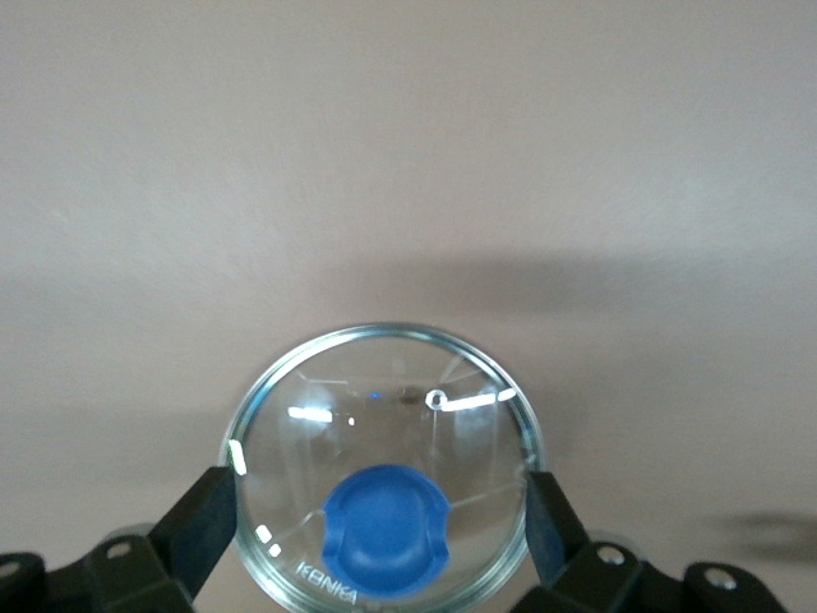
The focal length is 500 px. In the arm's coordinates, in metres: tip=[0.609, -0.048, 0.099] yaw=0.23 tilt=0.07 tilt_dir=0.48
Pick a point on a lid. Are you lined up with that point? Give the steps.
Lid: at (381, 447)
Spot straight below the gripper: (380, 416)
Error right in the image ≈ 0.000 m
Error up in the image ≈ -0.017 m
Image right, in the arm's axes = (cos(yaw), sin(yaw)) = (cos(0.23), sin(0.23)) = (0.974, 0.228)
Image up, in the arm's axes = (-sin(yaw), cos(yaw)) = (-0.228, 0.974)
Move = error right × image right + error up × image up = 0.000 × (0.974, 0.228) + (-0.017) × (-0.228, 0.974) = (0.004, -0.017) m
Goal = tip + move = (0.609, -0.048) + (0.004, -0.017) = (0.613, -0.065) m
Length of the move = √(0.004² + (-0.017)²) = 0.017 m
Lined up (within 0.02 m)? 0.017 < 0.02, so yes
